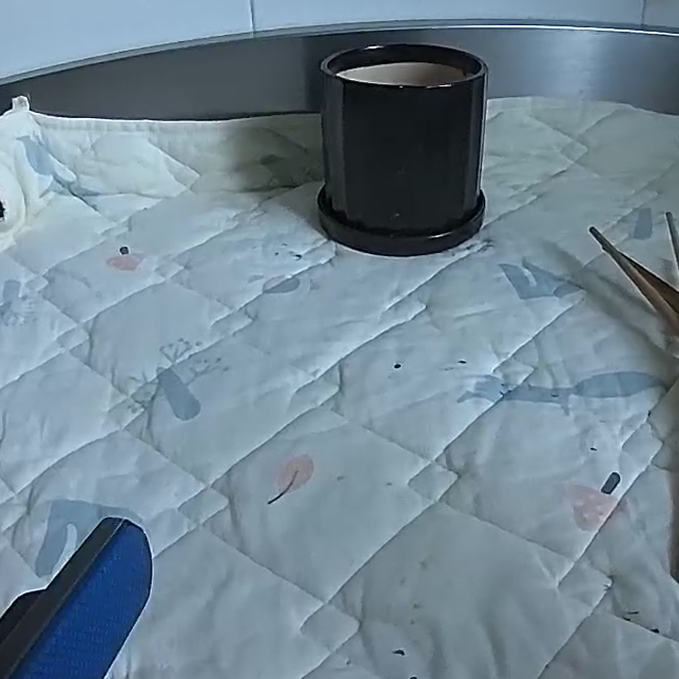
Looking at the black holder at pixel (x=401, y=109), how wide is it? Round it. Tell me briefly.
About 10 centimetres.
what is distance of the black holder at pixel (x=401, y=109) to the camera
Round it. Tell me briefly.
35 centimetres.
